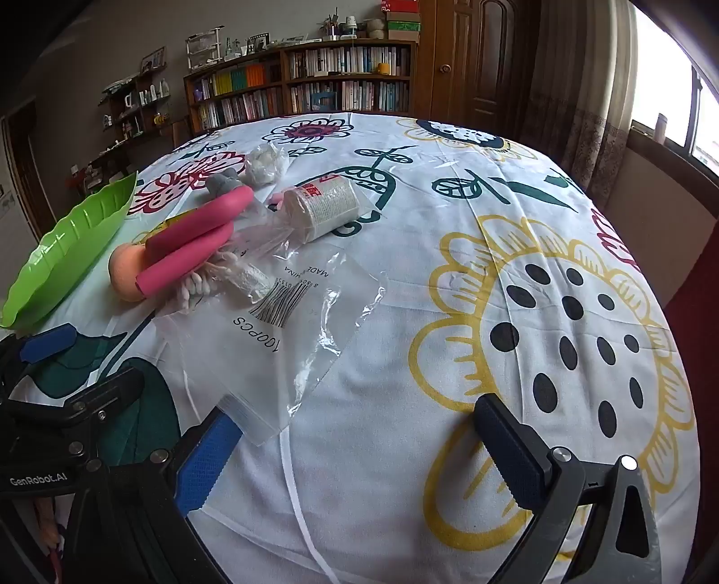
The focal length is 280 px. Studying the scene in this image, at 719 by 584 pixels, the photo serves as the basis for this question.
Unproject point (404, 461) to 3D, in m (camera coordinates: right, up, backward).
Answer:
(0.017, -0.057, -0.096)

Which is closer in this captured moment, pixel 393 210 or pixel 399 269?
pixel 399 269

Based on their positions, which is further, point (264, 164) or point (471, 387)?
point (264, 164)

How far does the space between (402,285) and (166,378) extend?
0.14m

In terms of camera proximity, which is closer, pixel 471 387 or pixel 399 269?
pixel 471 387

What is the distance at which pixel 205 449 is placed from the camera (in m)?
0.07

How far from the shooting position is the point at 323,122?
1.299 feet

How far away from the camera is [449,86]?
4.309 feet

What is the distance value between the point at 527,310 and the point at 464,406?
0.08m

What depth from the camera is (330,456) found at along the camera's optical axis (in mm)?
98

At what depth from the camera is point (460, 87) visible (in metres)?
1.30

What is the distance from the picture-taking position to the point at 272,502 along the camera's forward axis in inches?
3.33

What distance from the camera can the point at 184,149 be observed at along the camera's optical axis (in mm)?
398

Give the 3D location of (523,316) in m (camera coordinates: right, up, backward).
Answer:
(0.092, 0.000, -0.140)

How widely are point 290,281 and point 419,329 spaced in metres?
0.07

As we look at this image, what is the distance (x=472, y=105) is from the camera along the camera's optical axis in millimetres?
1383

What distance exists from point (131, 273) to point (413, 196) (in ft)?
0.73
